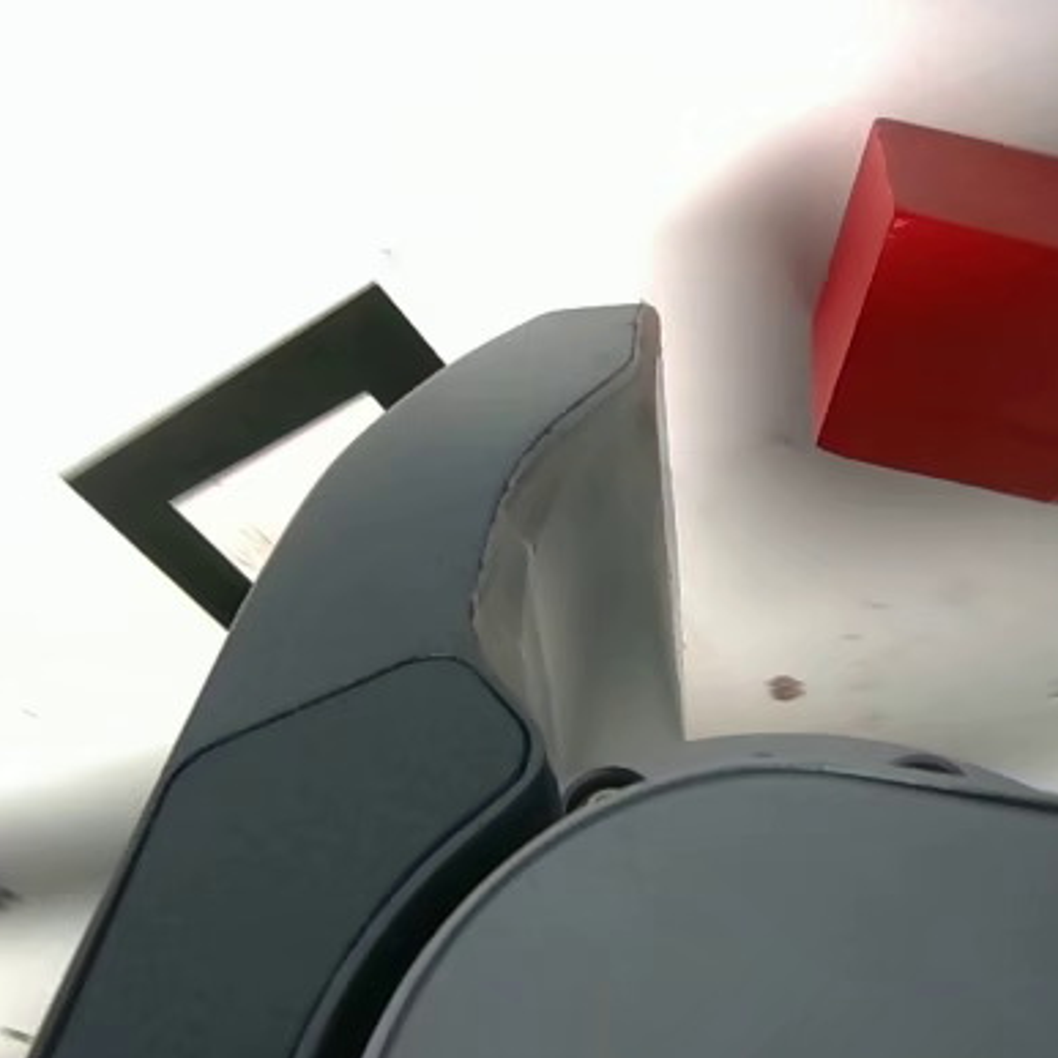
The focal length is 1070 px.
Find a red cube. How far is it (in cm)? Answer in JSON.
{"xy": [1001, 291], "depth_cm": 14.3}
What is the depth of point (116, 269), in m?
0.206
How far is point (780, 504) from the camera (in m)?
0.217
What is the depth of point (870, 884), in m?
0.055
